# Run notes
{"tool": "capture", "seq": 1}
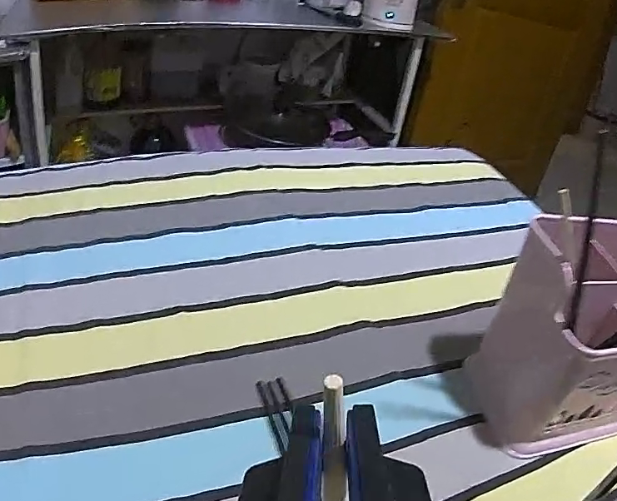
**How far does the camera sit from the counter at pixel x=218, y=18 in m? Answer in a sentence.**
In this image, the depth of the counter at pixel x=218, y=18 is roughly 1.127 m.

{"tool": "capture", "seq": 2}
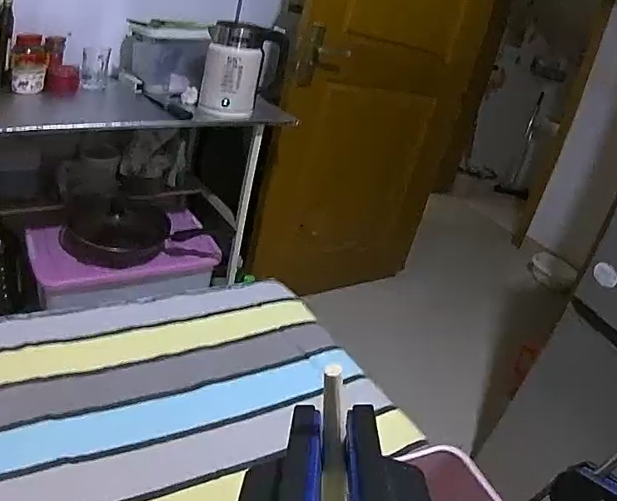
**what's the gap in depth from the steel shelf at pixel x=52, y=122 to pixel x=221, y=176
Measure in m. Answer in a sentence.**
Compared with the steel shelf at pixel x=52, y=122, pixel x=221, y=176 is farther from the lens by 0.588 m.

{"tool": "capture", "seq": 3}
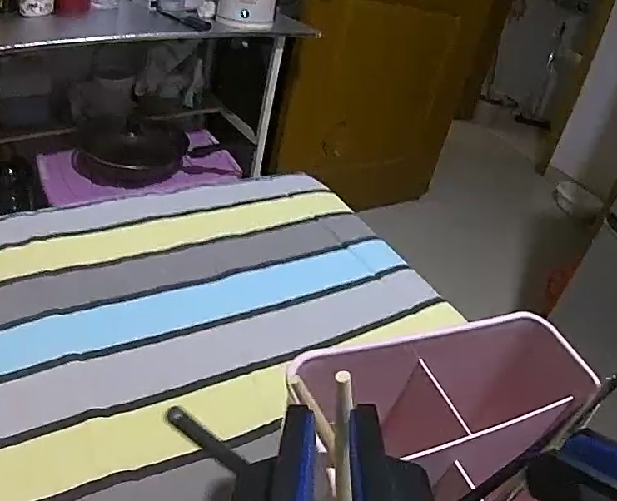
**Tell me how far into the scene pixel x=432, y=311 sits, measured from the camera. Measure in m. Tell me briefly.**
The camera's distance to pixel x=432, y=311 comes out to 0.457 m.

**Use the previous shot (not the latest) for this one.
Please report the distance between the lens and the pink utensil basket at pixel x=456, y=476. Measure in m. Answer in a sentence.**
The pink utensil basket at pixel x=456, y=476 lies at roughly 0.291 m from the camera.

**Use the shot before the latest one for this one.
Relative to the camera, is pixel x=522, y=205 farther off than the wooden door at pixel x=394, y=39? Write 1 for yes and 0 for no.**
1

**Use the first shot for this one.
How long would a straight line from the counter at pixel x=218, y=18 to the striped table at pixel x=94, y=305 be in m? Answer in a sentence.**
Between the counter at pixel x=218, y=18 and the striped table at pixel x=94, y=305, the distance is 0.961 m.

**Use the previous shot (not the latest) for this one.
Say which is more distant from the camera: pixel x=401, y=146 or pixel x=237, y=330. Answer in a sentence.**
Of pixel x=401, y=146 and pixel x=237, y=330, the more remote from the camera is pixel x=401, y=146.

